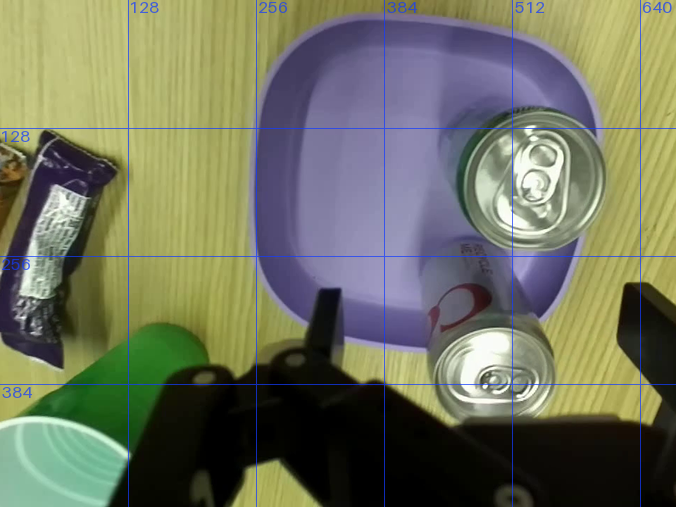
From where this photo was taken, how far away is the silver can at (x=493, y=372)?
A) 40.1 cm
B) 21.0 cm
B) 21.0 cm
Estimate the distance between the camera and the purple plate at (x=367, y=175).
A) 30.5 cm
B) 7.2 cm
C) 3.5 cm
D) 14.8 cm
A) 30.5 cm
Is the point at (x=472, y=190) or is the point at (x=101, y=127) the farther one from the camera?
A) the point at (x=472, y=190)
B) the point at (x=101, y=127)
B) the point at (x=101, y=127)
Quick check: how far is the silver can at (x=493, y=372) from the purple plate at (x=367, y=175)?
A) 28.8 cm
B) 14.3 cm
B) 14.3 cm
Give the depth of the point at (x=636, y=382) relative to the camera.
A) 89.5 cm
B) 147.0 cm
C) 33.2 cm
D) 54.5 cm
C) 33.2 cm
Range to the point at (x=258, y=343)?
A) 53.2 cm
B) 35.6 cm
B) 35.6 cm
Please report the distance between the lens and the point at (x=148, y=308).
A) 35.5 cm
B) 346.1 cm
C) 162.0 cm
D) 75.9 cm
A) 35.5 cm
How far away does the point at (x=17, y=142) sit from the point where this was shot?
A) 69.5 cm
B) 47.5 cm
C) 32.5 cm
C) 32.5 cm
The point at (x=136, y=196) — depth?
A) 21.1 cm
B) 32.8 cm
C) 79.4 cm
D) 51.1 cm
B) 32.8 cm
